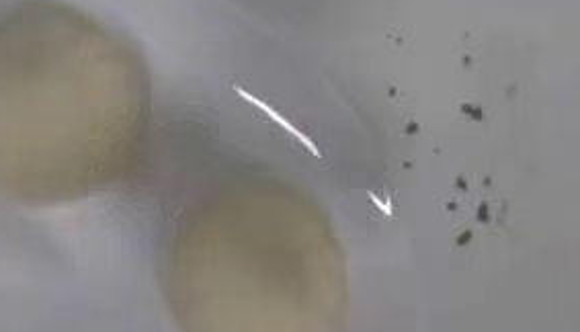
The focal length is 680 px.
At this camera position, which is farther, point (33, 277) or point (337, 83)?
point (337, 83)

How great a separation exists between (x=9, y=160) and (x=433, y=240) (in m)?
0.213

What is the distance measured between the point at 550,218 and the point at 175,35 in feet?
0.753

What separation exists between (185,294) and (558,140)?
23.6 centimetres

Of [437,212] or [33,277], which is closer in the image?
[33,277]

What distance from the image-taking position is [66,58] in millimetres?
295

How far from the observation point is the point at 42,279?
0.915ft

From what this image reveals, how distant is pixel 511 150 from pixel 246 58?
164 mm

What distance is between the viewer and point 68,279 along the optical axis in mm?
283

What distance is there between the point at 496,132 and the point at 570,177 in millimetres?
53

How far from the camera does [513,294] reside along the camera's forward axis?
371mm

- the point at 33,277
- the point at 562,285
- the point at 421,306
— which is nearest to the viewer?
the point at 33,277

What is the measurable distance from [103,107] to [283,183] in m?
0.091

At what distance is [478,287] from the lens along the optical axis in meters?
0.363

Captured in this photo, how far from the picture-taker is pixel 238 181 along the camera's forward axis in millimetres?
319

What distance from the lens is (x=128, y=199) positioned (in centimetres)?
30.0

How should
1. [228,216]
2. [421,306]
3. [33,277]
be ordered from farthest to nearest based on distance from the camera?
1. [421,306]
2. [228,216]
3. [33,277]

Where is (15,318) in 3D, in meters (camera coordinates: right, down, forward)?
(-0.116, 0.064, 0.272)

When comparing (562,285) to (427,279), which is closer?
(427,279)

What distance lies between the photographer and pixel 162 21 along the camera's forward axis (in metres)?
0.310

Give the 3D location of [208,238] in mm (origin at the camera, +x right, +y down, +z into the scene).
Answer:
(-38, 34, 309)

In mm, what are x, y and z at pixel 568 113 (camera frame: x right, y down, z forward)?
(160, -29, 413)

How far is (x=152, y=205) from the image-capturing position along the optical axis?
0.303 m
